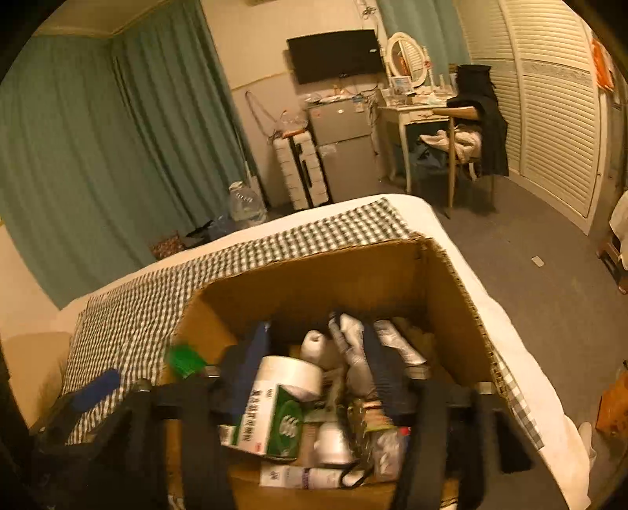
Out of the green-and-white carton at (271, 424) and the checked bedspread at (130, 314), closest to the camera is the green-and-white carton.
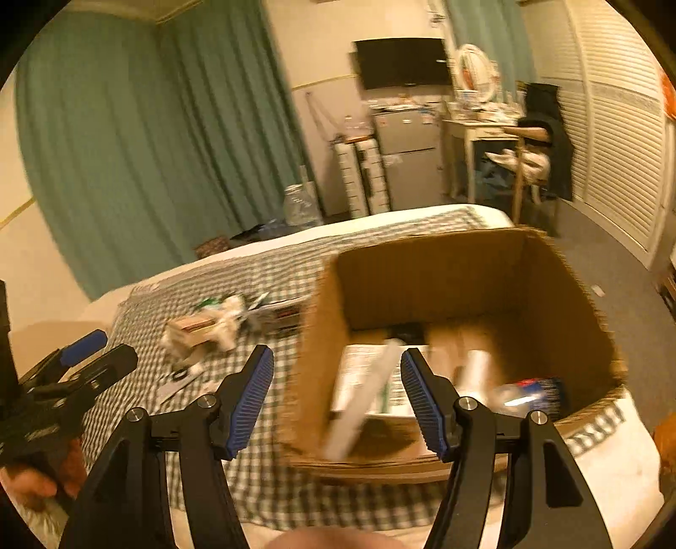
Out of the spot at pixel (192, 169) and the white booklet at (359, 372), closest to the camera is the white booklet at (359, 372).
